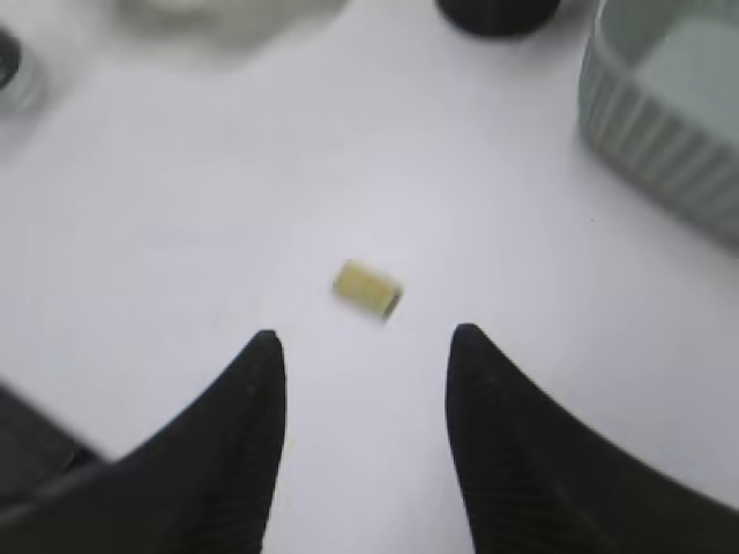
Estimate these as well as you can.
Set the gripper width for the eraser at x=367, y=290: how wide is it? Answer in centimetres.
2.2 centimetres

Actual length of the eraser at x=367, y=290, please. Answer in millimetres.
37 millimetres

